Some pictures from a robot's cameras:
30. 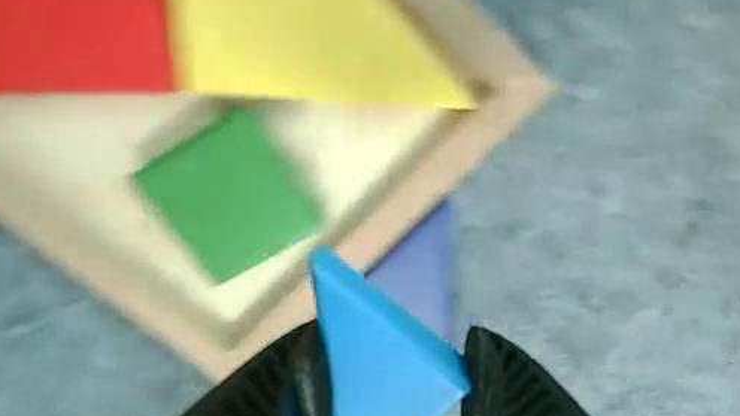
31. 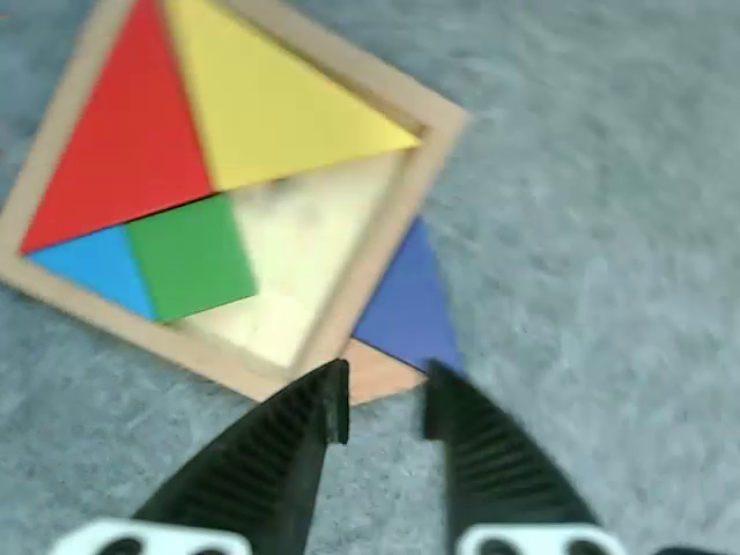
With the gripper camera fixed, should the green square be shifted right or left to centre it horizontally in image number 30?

right

